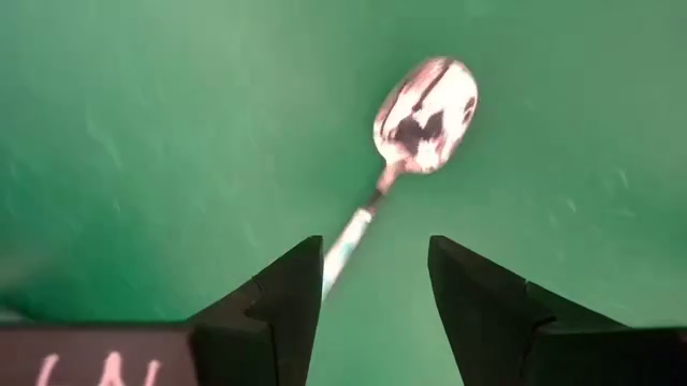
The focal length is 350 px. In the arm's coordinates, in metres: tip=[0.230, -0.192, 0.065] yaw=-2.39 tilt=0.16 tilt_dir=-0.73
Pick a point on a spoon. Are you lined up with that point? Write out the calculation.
Spoon: pixel (413, 128)
Spot straight below the gripper: (369, 210)
Gap right in the image: about 0.018 m
Gap up in the image: about 0.040 m
Image right, in the arm's axes = (cos(yaw), sin(yaw)) = (cos(-2.39), sin(-2.39)) = (-0.731, -0.683)
Image up, in the arm's axes = (-sin(yaw), cos(yaw)) = (0.683, -0.731)
Move = gap right * image right + gap up * image up = 0.018 * (-0.731, -0.683) + 0.040 * (0.683, -0.731) = (0.014, -0.042) m
New position = tip + move = (0.230, -0.192) + (0.014, -0.042) = (0.244, -0.234) m
Length of the move = sqrt(0.014^2 + (-0.042)^2) = 0.044 m
Lined up (within 0.02 m)? 0.044 >= 0.02, so no
